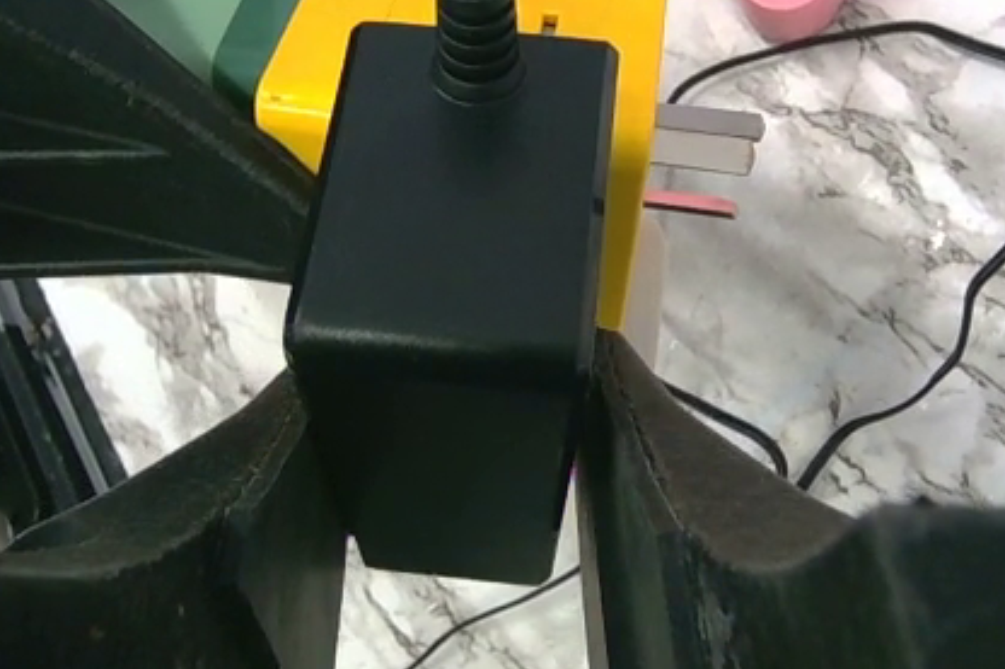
the black adapter, width
a) 1.6 centimetres
b) 2.9 centimetres
=> b
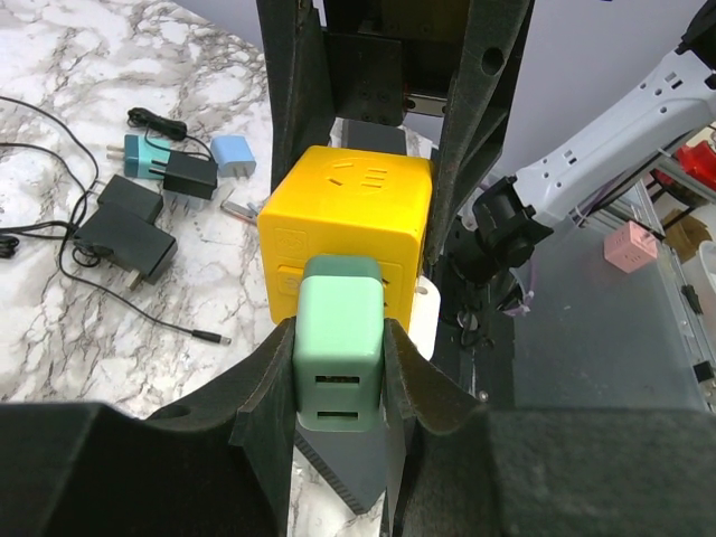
the green plug located at (x=339, y=321), width
=> 2.4 centimetres
